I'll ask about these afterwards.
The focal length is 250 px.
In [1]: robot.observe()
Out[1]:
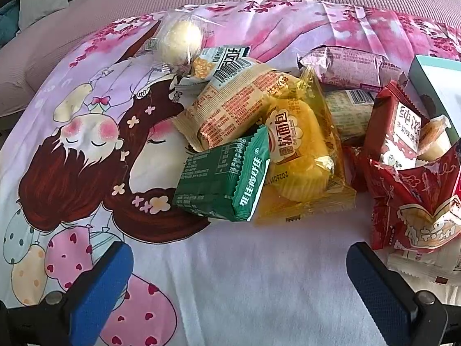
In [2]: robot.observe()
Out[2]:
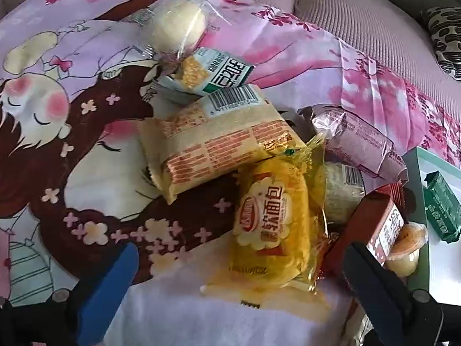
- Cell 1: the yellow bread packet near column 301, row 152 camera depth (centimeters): 15.1
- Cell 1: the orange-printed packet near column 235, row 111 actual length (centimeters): 9.1
